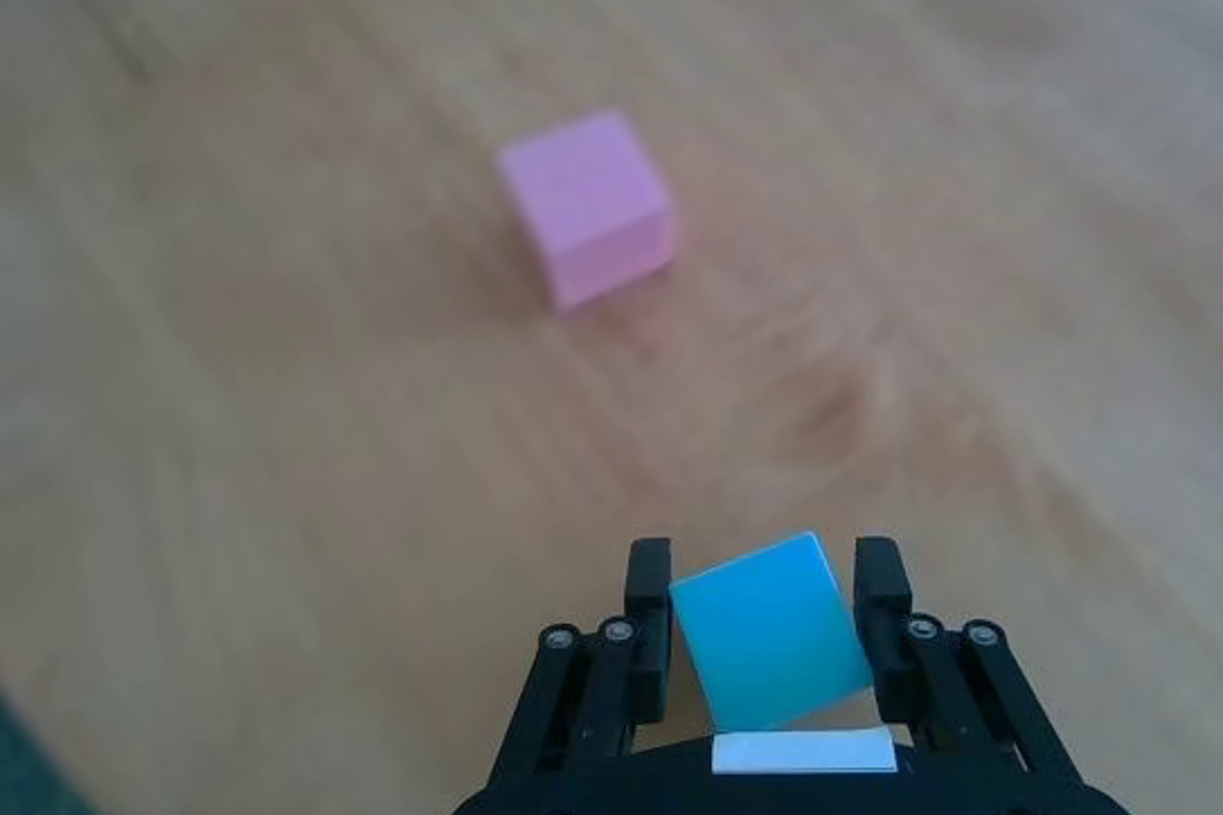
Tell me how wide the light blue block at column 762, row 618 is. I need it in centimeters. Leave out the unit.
3.0
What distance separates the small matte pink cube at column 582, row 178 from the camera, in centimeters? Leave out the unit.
20.3
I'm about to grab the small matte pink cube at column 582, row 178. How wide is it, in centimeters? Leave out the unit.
3.2
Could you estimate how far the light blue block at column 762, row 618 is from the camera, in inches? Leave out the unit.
6.6
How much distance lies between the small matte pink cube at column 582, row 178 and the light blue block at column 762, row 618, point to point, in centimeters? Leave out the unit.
10.4
